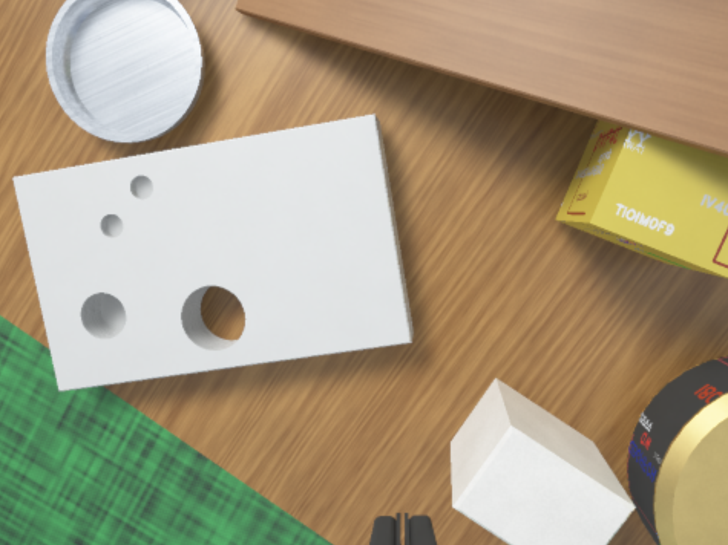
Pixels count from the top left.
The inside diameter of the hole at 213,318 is 24 millimeters.
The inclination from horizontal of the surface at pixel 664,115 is 19 degrees.
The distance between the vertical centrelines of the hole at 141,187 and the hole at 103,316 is 50 millimeters.
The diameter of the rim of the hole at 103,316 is 17 millimeters.
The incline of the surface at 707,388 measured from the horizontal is 90 degrees.
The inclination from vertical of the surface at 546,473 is 90 degrees.
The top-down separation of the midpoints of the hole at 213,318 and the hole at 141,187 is 53 millimeters.
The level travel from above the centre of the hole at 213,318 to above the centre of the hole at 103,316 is 41 millimeters.
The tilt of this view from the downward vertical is 11 degrees.
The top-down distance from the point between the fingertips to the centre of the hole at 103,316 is 122 millimeters.
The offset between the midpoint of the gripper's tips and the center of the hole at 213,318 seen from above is 85 millimeters.
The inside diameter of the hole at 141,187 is 9 millimeters.
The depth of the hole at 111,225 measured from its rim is 4 millimeters.
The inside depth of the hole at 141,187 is 4 millimeters.
